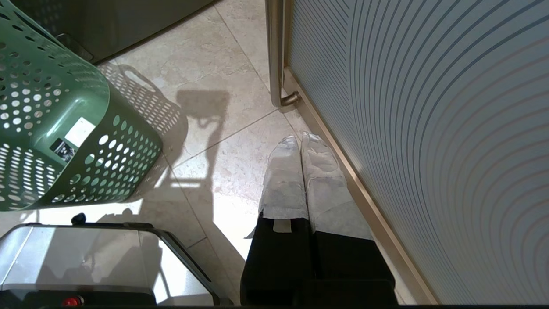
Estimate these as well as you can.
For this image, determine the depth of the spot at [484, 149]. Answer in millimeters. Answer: 266 mm
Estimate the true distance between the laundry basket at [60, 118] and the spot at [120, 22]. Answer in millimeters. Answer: 305 mm
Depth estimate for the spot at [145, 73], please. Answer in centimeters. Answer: 79.4 cm
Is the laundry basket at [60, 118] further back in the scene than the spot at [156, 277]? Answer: yes
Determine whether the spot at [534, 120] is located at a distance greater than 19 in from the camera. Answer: no
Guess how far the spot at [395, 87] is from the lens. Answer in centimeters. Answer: 34.2 cm
